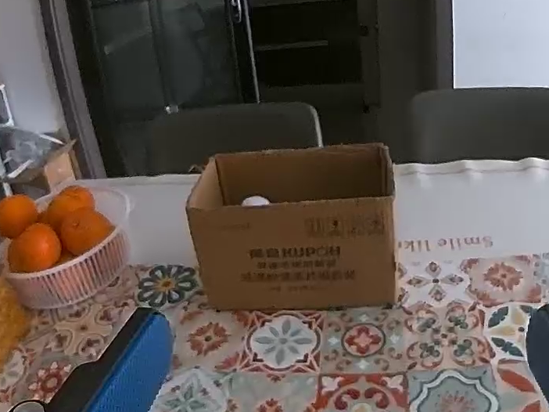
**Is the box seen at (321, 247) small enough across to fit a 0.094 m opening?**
No.

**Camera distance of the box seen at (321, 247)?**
0.531 m.

